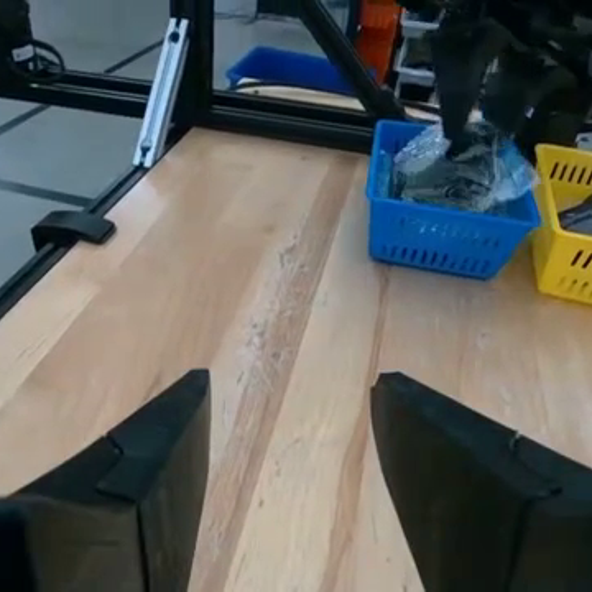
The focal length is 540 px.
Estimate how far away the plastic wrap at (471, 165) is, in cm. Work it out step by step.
Physical size ~ 9.5 cm
Opposite edges: (398, 153), (536, 176)
Apparent size = sqrt((536 - 398)**2 + (176 - 153)**2) = 140 px
Depth = focal length * physical size / apparent size = 540 * 9.5 / 140 = 36.6 cm
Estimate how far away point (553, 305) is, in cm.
36.4
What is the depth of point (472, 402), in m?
0.296
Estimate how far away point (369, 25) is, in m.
2.044
